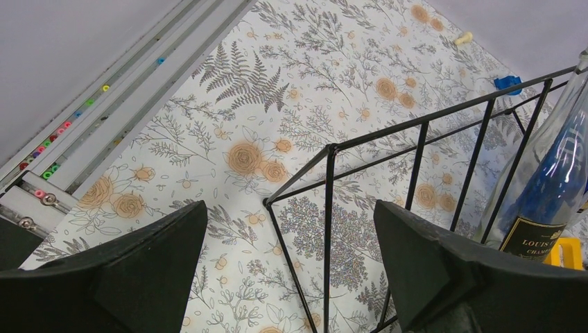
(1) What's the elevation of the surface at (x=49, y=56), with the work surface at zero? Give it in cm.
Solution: 2.7
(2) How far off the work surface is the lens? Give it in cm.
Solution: 36.5
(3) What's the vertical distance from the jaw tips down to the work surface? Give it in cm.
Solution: 22.3
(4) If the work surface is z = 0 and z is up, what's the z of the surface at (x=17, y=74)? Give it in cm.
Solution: 3.6
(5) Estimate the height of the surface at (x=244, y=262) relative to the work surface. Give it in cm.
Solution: 0.0
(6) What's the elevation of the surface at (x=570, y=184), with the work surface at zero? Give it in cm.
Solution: 15.7
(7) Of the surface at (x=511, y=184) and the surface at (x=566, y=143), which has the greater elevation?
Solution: surface at (x=566, y=143)
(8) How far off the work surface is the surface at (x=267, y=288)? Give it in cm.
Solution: 0.0
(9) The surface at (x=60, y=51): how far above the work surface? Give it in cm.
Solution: 2.2
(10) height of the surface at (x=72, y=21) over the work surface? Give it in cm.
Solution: 4.3
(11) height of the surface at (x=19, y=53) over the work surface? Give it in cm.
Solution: 5.3
